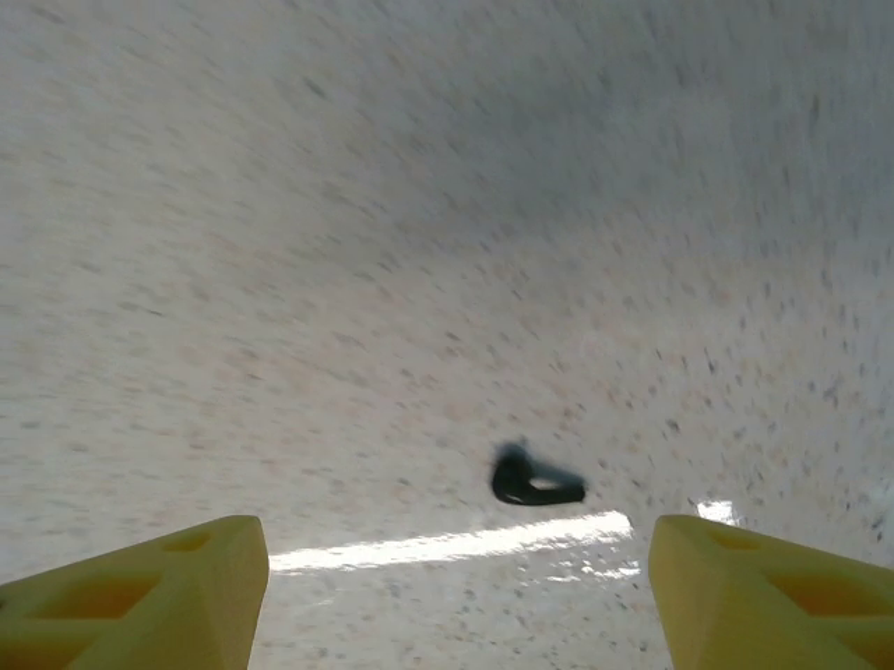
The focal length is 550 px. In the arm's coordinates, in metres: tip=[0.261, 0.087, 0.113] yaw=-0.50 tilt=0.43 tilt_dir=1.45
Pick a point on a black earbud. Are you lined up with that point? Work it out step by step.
Black earbud: pixel (514, 482)
Where the gripper would land: (502, 420)
Error right in the picture ≈ 0.004 m
Error up in the picture ≈ -0.020 m
Picture right, in the arm's axes = (cos(yaw), sin(yaw)) = (cos(-0.50), sin(-0.50)) = (0.878, -0.479)
Picture up, in the arm's axes = (-sin(yaw), cos(yaw)) = (0.479, 0.878)
Move = error right * picture right + error up * picture up = 0.004 * (0.878, -0.479) + (-0.020) * (0.479, 0.878) = (-0.006, -0.019) m
Target = tip + move = (0.261, 0.087) + (-0.006, -0.019) = (0.255, 0.068) m
Distance to move = sqrt((-0.006)^2 + (-0.019)^2) = 0.01992 m
Lined up (within 0.02 m)? 0.01992 < 0.02, so yes
